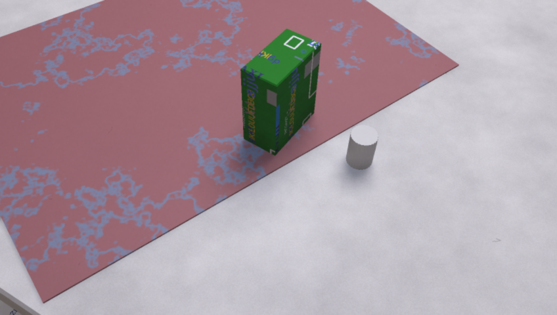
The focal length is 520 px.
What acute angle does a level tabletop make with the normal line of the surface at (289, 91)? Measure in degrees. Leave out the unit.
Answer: 0
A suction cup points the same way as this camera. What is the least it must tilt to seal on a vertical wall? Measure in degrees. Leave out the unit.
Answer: 50
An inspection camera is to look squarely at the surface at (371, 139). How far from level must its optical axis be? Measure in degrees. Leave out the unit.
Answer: 89
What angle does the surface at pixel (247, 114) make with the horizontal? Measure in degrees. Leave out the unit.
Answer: 90
